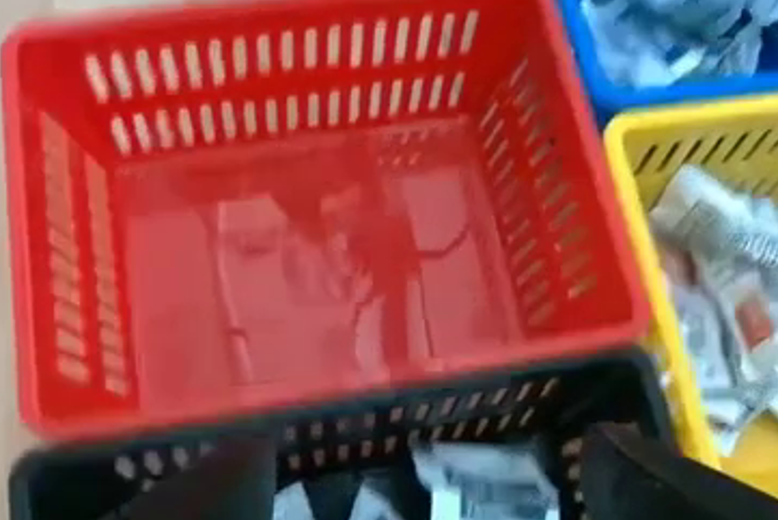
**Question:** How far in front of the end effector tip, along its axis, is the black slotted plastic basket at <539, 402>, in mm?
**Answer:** 76 mm ahead.

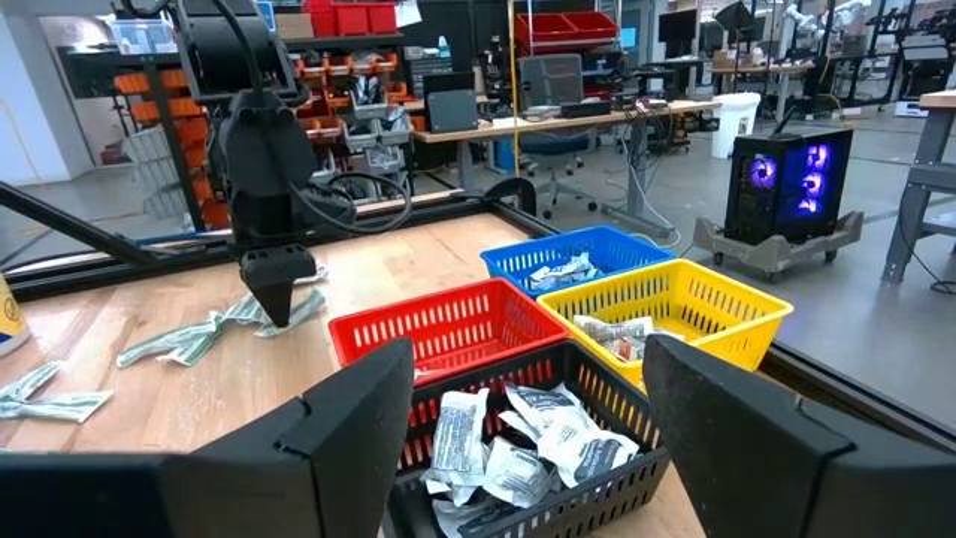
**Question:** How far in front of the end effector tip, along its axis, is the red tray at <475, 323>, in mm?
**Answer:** 285 mm ahead.

